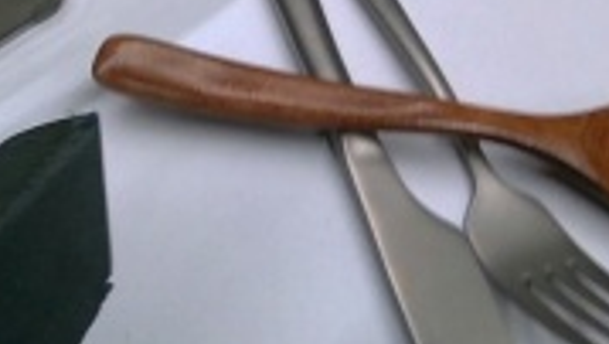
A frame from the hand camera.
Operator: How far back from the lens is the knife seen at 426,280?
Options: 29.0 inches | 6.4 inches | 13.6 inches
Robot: 6.4 inches
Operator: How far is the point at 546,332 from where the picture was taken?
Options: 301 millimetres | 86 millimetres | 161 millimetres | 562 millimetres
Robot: 161 millimetres
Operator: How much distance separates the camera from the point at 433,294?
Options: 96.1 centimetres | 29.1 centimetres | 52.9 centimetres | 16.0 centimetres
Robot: 16.0 centimetres
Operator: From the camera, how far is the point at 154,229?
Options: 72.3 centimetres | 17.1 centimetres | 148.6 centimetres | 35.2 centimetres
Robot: 17.1 centimetres
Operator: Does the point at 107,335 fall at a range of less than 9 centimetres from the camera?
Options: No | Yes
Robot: No
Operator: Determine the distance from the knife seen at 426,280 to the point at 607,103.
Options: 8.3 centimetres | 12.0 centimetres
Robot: 8.3 centimetres
